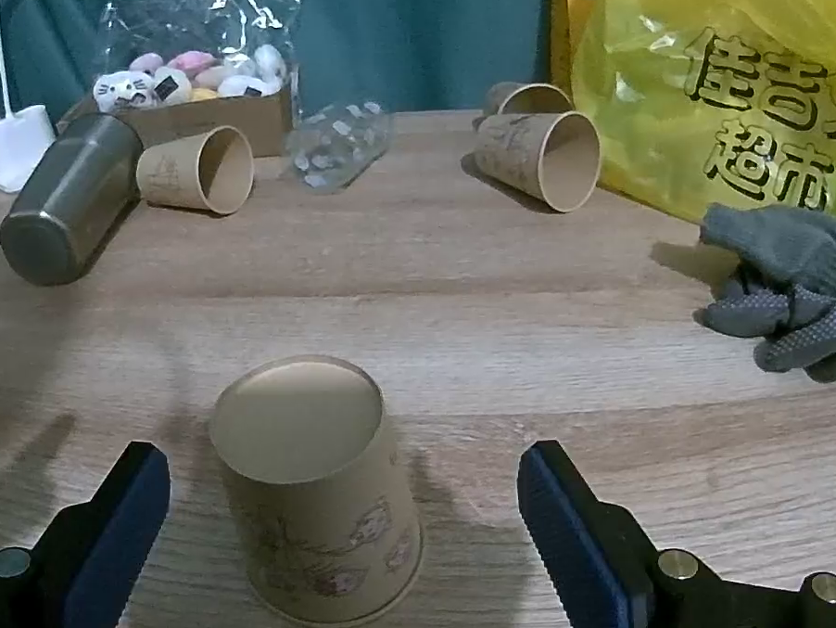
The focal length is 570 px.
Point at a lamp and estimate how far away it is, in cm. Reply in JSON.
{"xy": [18, 148], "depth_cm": 58.7}
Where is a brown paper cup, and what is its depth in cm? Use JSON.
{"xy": [320, 505], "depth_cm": 14.9}
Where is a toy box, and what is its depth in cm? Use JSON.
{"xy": [195, 96], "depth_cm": 53.3}
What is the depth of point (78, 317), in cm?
36.2
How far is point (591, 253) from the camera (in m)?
0.352
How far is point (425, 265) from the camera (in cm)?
36.5
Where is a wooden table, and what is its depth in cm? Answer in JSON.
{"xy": [538, 301], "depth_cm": 32.1}
